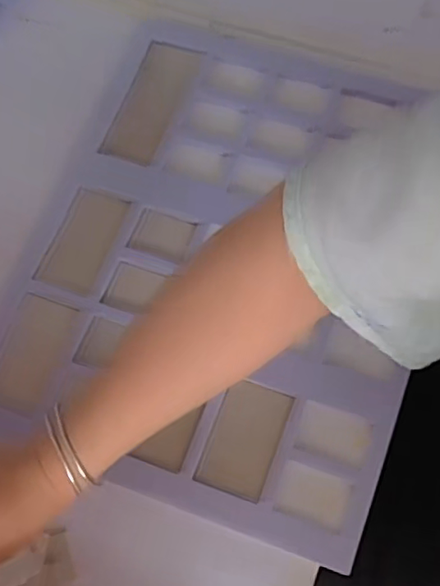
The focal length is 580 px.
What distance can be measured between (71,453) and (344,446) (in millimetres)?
218

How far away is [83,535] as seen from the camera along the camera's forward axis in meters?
0.44

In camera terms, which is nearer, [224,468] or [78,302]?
[224,468]

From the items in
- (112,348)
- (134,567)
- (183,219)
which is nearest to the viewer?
(134,567)

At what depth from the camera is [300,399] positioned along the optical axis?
46.1 centimetres

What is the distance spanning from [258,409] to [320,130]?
0.877 feet

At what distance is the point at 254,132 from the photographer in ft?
1.83

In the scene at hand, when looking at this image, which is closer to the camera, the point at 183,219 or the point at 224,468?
the point at 224,468

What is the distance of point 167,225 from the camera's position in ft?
1.73

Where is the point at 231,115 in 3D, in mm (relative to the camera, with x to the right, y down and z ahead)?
(10, -163, 565)

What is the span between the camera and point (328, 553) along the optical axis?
1.369 ft

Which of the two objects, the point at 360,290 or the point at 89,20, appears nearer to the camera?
the point at 360,290

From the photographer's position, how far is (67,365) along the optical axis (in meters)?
0.48

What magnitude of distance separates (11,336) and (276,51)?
1.218ft

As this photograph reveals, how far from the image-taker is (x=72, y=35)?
24.41 inches

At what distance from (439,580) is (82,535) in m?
0.29

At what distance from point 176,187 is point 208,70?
0.13 meters

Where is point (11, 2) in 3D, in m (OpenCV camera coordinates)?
(-0.210, -0.290, 0.623)

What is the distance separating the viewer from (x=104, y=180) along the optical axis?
0.56 m

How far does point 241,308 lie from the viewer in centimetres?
31.3

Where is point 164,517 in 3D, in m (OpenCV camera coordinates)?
(-0.043, 0.175, 0.436)

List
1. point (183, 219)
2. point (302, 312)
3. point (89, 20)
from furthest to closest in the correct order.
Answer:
point (89, 20) > point (183, 219) > point (302, 312)

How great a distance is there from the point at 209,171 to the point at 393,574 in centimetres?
38.9
